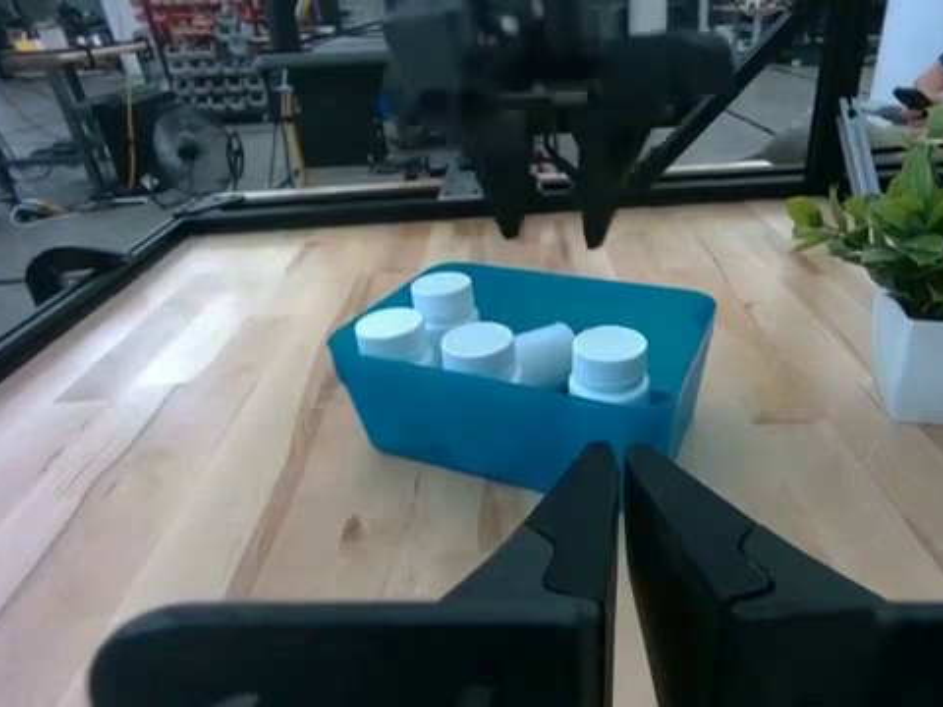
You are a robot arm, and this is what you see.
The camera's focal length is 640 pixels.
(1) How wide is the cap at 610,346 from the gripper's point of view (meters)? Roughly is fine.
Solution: about 0.03 meters
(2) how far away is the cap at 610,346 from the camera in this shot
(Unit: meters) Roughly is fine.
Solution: about 0.31 meters
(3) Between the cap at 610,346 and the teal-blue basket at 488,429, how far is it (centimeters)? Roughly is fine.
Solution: about 8 centimeters
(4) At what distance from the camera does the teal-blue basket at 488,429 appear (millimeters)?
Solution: about 331 millimeters
